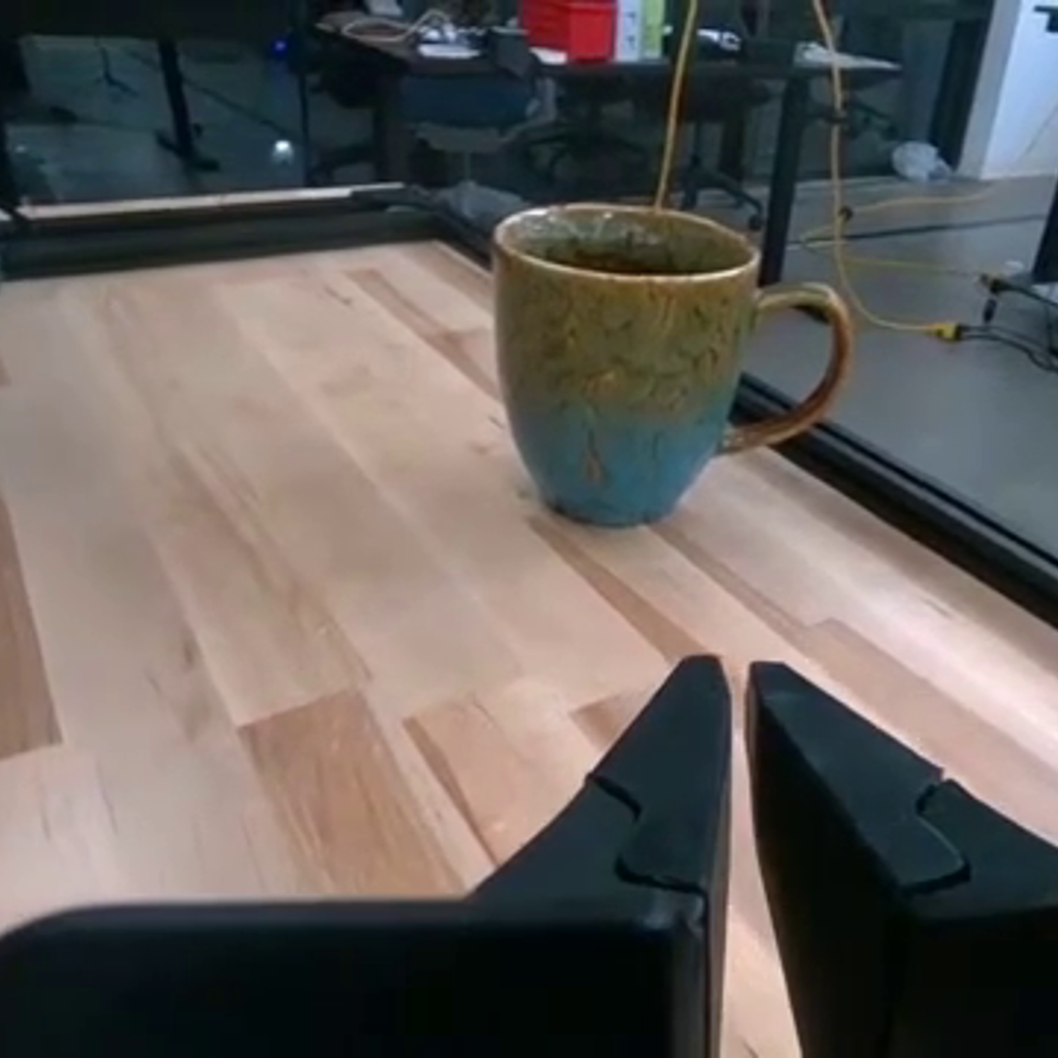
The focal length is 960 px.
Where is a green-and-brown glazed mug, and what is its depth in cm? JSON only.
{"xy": [630, 298], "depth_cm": 33.3}
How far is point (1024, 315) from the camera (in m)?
3.485
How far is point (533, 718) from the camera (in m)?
0.303
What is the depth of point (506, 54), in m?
2.534
